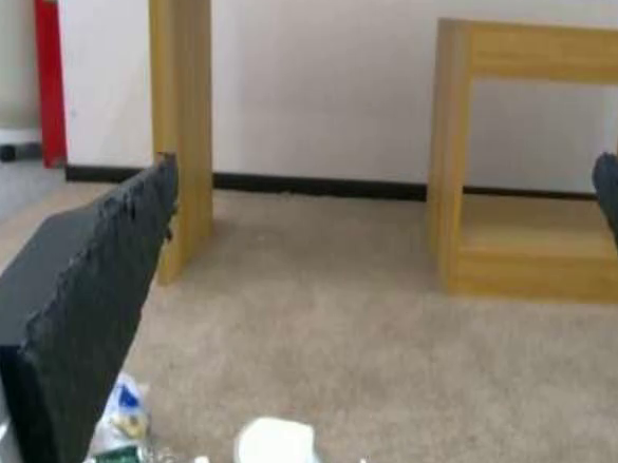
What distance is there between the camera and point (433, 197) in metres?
1.34

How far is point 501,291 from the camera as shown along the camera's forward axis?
3.690ft

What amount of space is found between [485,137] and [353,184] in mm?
457

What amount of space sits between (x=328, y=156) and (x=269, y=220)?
0.31m

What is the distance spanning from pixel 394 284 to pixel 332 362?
1.034 ft

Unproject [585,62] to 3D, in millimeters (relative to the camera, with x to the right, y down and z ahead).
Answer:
(592, -271, 1008)

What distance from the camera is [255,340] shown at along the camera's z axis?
988 millimetres

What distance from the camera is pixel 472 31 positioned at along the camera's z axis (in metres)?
1.01

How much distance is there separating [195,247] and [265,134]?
472 mm

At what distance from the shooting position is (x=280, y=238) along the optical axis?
4.608 ft

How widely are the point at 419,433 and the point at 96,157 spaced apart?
1385 millimetres

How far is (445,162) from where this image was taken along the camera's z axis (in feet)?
3.92

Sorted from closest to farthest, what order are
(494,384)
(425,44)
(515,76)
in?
(494,384) < (515,76) < (425,44)

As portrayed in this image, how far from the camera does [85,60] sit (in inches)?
65.99

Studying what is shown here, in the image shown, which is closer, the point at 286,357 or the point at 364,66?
the point at 286,357

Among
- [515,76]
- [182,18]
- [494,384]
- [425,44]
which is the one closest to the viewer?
[494,384]

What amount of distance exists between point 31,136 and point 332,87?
117.2 cm

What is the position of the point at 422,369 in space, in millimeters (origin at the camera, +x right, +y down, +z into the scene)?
(206, 188, 914)

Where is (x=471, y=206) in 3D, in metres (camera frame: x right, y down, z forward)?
(0.450, -0.053, 1.359)

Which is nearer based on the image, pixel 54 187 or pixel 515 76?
pixel 515 76

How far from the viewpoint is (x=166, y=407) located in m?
0.83

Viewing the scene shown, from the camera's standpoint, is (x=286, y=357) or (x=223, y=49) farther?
(x=223, y=49)

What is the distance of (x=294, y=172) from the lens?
5.611 feet
